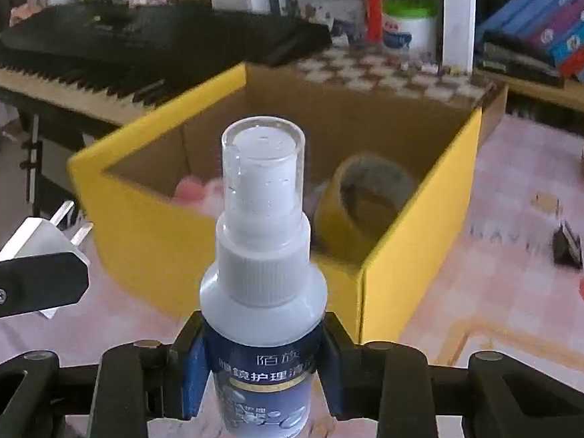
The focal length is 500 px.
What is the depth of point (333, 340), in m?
0.106
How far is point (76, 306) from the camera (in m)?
0.392
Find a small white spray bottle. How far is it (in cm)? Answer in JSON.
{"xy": [262, 292], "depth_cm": 10.2}
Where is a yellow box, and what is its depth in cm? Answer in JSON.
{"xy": [154, 244], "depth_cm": 32.9}
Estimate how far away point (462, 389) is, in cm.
8.3
